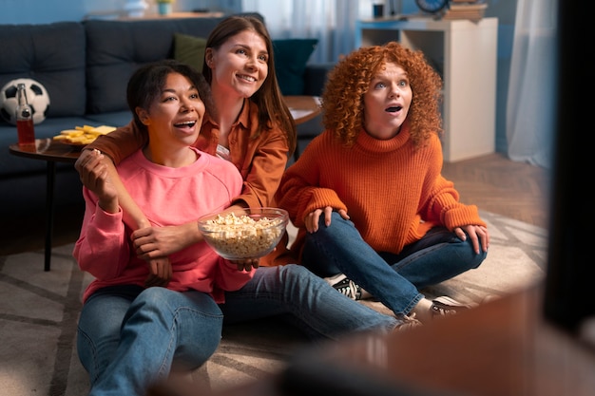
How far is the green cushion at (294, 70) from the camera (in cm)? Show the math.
Edge pixels: (294, 38), (294, 95)
Actual span ≈ 27.8 cm
Apparent span = 95 − 38 = 57 px
Focal length ≈ 790 px
Depth = focal length × actual span / apparent span = 790 × 27.8 / 57 = 385.3 cm
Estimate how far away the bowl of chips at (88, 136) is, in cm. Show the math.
Edge pixels: (52, 138), (116, 128)
Actual span ≈ 20.9 cm
Apparent span = √((116 − 52)² + (138 − 128)²) = 65 px
Depth = focal length × actual span / apparent span = 790 × 20.9 / 65 = 254.0 cm
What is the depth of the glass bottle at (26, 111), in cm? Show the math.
Edge pixels: (21, 83), (27, 146)
Actual span ≈ 21.1 cm
Apparent span = √((27 − 21)² + (146 − 83)²) = 63 px
Depth = focal length × actual span / apparent span = 790 × 21.1 / 63 = 264.6 cm
